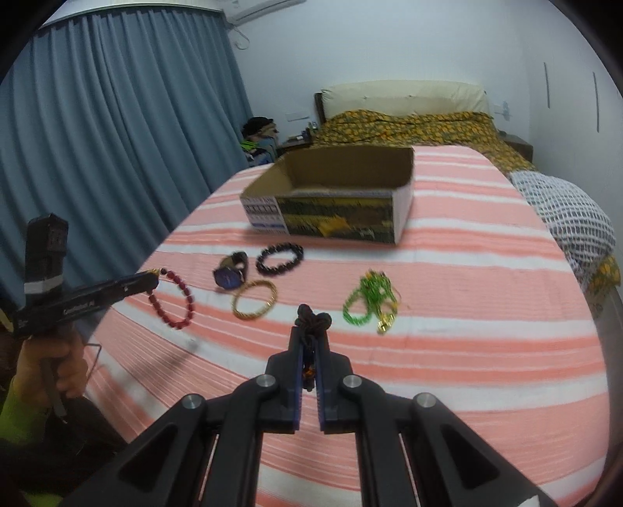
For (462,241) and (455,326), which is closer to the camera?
(455,326)

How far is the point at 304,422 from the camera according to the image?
190mm

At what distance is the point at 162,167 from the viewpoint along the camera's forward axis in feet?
4.338

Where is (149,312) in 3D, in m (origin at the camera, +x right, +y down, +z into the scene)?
(-0.289, 0.080, 0.364)

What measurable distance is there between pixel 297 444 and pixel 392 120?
7.485ft

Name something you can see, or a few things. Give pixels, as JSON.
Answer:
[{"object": "gold bangle", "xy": [254, 299]}, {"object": "blue curtain", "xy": [97, 137]}, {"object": "checked cloth", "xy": [576, 218]}, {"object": "green bead necklace", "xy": [370, 300]}]

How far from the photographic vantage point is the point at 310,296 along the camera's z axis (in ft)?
1.008

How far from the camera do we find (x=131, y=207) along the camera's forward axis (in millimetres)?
1128

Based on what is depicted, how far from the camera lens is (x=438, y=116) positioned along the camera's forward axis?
1.603 m

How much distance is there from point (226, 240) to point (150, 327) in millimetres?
232

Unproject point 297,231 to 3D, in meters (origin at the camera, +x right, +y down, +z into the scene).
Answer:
(-0.017, -0.065, 0.408)

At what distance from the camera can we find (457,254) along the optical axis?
0.287m

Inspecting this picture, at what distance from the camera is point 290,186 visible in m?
0.553

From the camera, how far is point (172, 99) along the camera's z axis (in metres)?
1.265

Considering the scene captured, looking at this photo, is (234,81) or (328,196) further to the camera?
(234,81)

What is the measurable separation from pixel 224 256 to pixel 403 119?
2.107 meters

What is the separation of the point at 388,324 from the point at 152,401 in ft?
1.031

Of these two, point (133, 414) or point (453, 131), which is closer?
point (133, 414)
